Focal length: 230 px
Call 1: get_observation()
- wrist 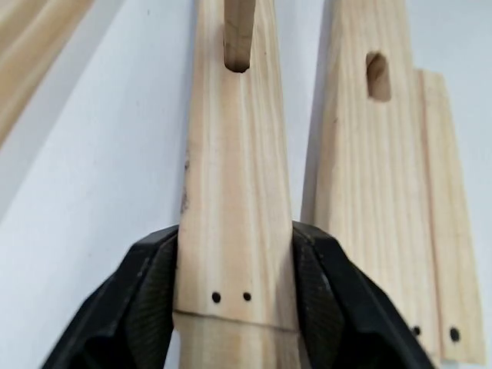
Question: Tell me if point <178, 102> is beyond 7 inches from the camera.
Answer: Nope.

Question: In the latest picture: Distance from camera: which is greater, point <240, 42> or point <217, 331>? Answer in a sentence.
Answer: The farther one is point <240, 42>.

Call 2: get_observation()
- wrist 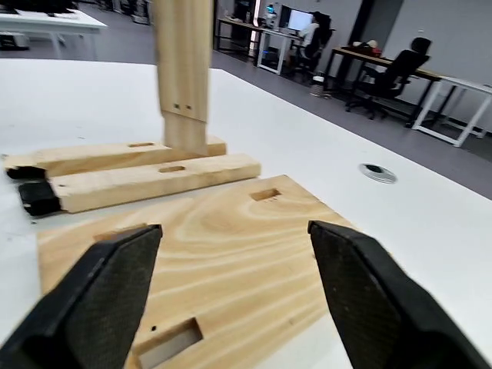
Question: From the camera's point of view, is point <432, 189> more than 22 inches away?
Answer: Nope.

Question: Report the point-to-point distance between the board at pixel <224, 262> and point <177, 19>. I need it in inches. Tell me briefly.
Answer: Just about 7.7 inches.

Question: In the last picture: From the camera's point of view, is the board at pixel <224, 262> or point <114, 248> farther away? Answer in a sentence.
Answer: The board at pixel <224, 262> is deeper.

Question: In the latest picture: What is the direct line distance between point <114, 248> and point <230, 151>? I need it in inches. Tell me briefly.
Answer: Estimated: 11.0 inches.

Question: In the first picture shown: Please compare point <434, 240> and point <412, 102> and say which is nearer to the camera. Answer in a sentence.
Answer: Point <434, 240> is closest.

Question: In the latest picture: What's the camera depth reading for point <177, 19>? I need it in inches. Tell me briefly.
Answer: Roughly 7.5 inches.

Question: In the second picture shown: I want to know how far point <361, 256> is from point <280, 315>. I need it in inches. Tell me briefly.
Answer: About 3.5 inches, straight-line.

